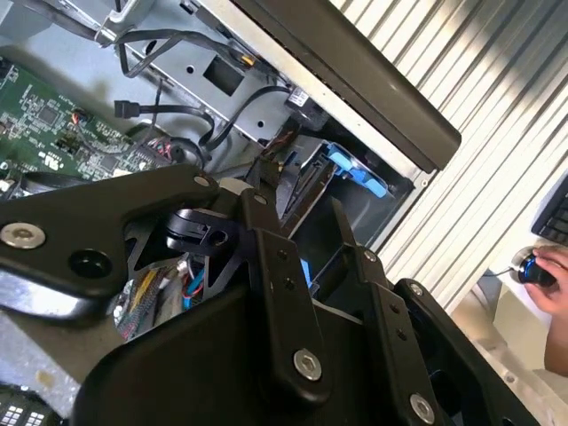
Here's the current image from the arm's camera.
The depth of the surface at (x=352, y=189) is 0.302 m.
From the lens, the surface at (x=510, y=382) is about 0.642 m away.
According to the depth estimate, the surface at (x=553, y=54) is 0.417 m from the camera.
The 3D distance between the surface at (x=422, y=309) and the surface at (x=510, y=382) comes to 0.715 m.
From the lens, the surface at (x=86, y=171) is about 0.311 m away.
